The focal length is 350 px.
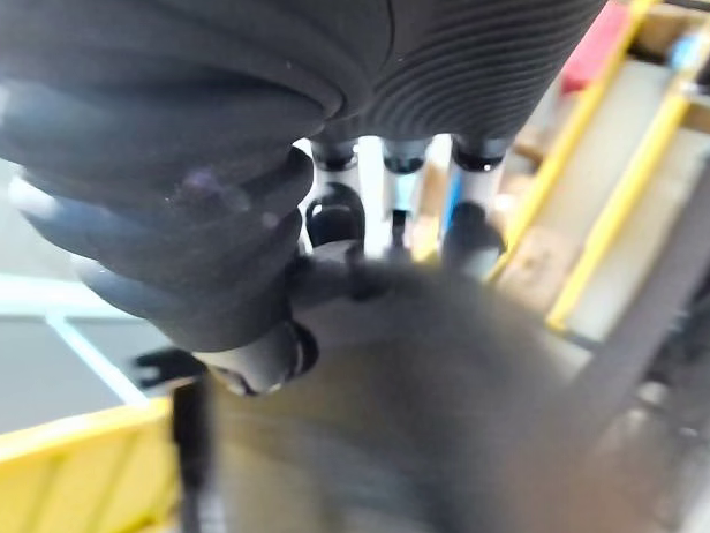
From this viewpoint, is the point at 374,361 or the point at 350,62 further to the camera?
the point at 374,361

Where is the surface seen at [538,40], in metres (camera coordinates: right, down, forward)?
(0.033, -0.040, 0.064)

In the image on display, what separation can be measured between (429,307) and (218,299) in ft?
0.182

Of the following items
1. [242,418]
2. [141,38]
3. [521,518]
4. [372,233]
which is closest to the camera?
[141,38]

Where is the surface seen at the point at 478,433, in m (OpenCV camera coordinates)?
(0.029, 0.039, 0.080)

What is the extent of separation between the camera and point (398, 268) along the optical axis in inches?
3.87

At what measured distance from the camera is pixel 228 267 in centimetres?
6.2

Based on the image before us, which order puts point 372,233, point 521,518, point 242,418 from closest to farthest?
point 521,518
point 242,418
point 372,233

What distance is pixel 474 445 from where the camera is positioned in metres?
0.079

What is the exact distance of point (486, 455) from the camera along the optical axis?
0.078m

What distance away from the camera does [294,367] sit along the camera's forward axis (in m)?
0.086

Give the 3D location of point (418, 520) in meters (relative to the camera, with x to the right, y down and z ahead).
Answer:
(0.014, 0.057, 0.076)

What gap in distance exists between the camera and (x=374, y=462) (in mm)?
84

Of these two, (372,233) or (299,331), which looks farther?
(372,233)

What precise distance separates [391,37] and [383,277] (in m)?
0.058

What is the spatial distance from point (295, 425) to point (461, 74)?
0.093m

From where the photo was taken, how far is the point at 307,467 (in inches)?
3.57

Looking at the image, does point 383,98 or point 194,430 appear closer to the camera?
point 383,98

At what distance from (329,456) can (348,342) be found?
3.0 centimetres

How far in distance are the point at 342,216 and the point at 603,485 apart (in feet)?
0.379

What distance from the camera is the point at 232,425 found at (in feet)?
0.339

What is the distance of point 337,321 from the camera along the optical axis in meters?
0.094
